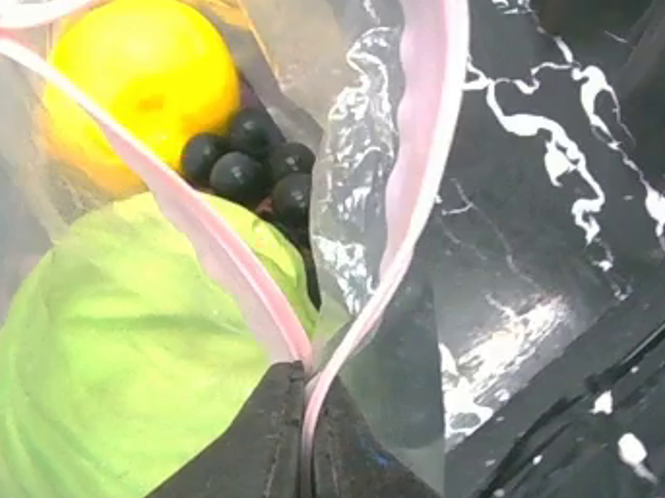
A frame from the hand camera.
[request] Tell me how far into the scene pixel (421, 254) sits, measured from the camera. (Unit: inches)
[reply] Approximately 17.2 inches.
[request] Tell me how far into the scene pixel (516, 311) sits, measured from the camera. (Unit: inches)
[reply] Approximately 17.3 inches.
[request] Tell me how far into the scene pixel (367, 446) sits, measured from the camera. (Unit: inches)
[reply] Approximately 4.0 inches.
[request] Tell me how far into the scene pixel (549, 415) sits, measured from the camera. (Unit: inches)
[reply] Approximately 17.1 inches.
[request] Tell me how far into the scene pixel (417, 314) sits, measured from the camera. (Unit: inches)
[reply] Approximately 16.8 inches.
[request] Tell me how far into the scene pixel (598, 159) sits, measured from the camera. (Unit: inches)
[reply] Approximately 18.0 inches.
